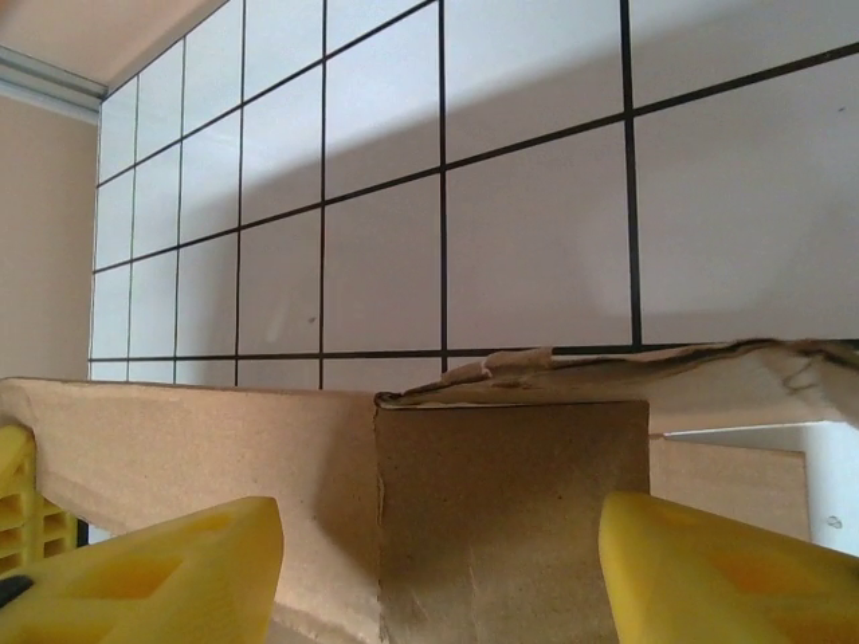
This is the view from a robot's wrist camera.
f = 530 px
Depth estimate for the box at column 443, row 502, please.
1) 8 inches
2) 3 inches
2

